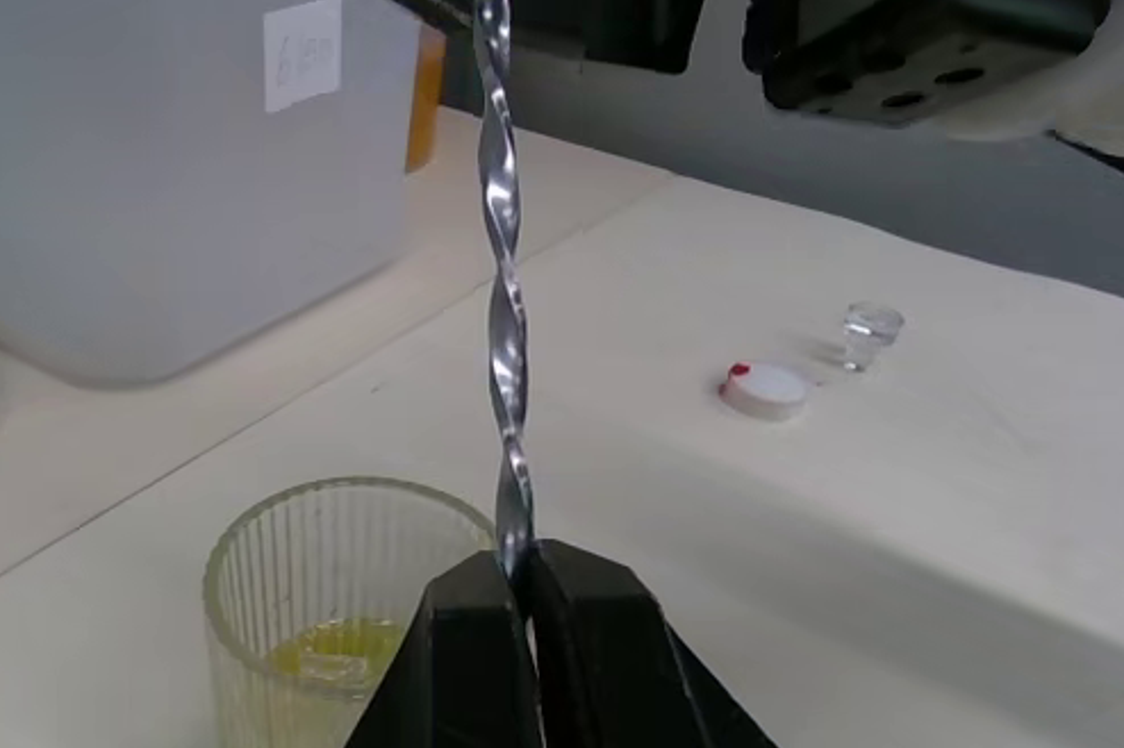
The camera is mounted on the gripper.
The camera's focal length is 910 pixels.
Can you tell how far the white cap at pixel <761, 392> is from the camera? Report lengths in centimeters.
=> Looks like 43.0 centimeters.
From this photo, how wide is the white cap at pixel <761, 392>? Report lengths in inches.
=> My estimate is 1.7 inches.
